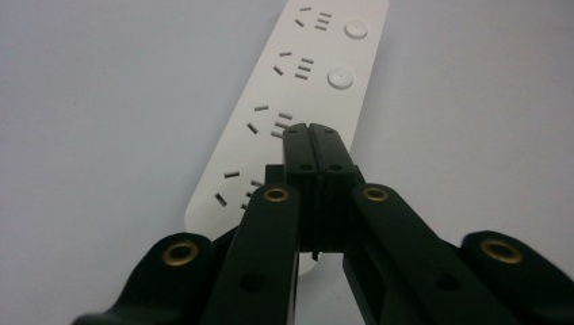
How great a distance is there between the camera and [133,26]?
9.10 inches

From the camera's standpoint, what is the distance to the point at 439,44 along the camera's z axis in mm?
233

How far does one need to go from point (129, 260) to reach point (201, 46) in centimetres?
15.8

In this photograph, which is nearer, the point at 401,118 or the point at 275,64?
the point at 275,64

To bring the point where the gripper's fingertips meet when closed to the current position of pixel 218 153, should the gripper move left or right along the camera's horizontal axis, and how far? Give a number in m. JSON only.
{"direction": "left", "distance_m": 0.041}

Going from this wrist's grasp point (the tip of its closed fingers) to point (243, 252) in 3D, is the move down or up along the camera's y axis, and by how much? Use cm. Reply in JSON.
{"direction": "down", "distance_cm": 2.2}

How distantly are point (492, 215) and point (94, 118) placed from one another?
263 mm

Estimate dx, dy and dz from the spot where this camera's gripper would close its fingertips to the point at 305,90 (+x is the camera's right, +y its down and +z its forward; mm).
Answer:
(6, -39, 67)

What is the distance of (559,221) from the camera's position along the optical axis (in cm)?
17.7

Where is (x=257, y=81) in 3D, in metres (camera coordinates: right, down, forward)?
(-0.018, -0.048, 0.176)

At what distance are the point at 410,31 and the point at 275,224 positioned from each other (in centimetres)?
23.4

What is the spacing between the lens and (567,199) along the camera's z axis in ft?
0.600

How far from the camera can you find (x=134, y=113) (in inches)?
7.82

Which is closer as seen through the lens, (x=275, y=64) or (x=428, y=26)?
(x=275, y=64)

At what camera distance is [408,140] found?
0.197 m

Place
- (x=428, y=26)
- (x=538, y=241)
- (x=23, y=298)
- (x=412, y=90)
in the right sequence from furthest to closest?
(x=428, y=26)
(x=412, y=90)
(x=538, y=241)
(x=23, y=298)

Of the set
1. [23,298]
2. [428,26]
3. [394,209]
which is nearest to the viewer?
[394,209]

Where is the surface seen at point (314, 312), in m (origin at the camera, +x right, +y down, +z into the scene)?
(0.014, 0.078, 0.153)

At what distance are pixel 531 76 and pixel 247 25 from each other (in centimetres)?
22.3

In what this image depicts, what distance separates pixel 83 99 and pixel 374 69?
209 millimetres

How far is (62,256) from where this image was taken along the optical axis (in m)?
0.160

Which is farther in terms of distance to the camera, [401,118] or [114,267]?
[401,118]

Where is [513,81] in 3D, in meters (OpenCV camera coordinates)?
(0.171, -0.061, 0.220)

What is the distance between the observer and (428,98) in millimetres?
211

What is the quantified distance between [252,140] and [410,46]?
158 millimetres

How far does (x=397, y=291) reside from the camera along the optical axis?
0.054 meters

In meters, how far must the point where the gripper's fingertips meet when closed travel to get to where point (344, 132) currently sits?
0.064
